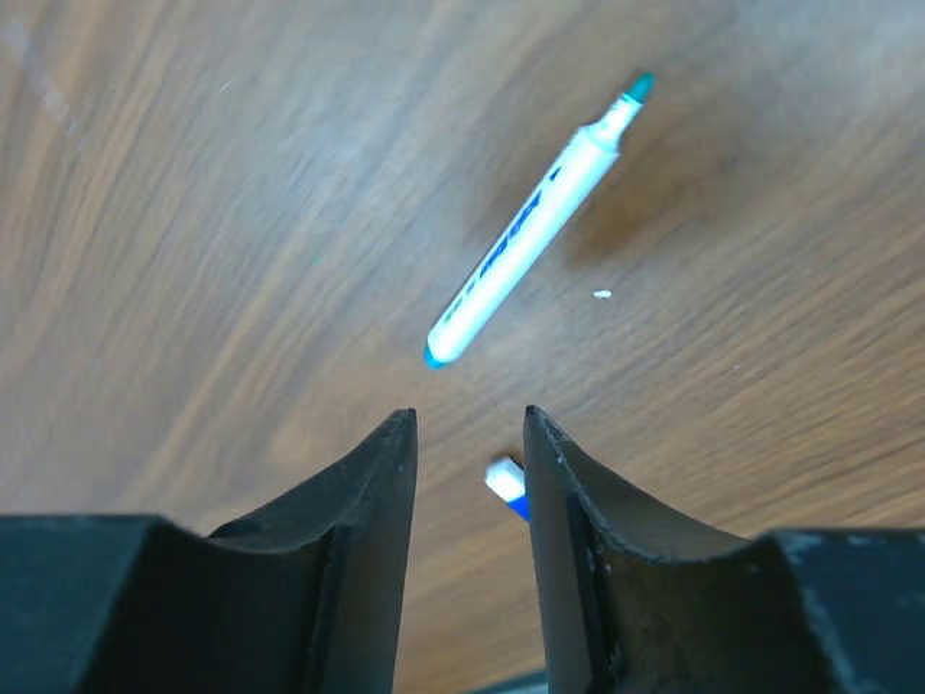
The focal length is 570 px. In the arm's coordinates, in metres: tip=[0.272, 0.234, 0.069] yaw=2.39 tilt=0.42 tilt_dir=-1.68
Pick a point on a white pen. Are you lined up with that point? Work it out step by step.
White pen: at (593, 151)
Spot straight below the gripper: (512, 327)
Error right in the image ≈ 0.022 m
Error up in the image ≈ 0.062 m
Image right, in the arm's axes = (cos(yaw), sin(yaw)) = (cos(2.39), sin(2.39)) = (-0.731, 0.683)
Image up, in the arm's axes = (-sin(yaw), cos(yaw)) = (-0.683, -0.731)
Move = error right × image right + error up × image up = 0.022 × (-0.731, 0.683) + 0.062 × (-0.683, -0.731) = (-0.058, -0.030) m
New position = tip + move = (0.272, 0.234) + (-0.058, -0.030) = (0.214, 0.204) m
Length of the move = √((-0.058)² + (-0.030)²) = 0.065 m
Lined up (within 0.02 m)? 0.065 ≥ 0.02, so no
